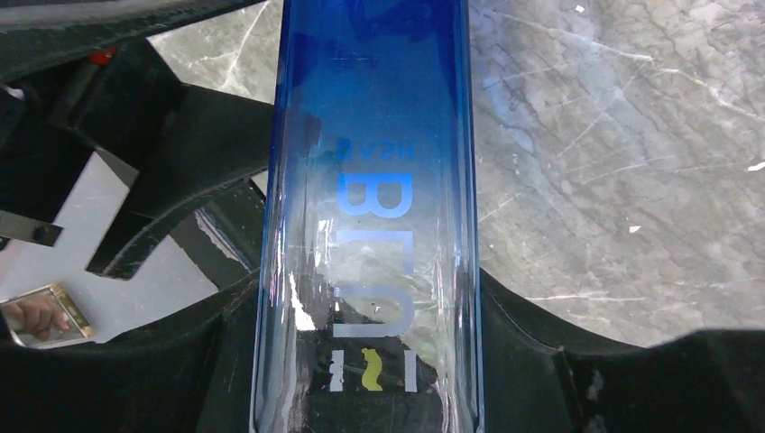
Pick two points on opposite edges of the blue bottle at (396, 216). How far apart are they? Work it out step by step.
Physical span ≈ 5.6 cm
Edge pixels: (268, 216), (474, 216)
Apparent span = 474 − 268 = 206 px
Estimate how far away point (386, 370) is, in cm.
9.2
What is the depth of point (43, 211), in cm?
15.5
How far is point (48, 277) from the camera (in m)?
0.471
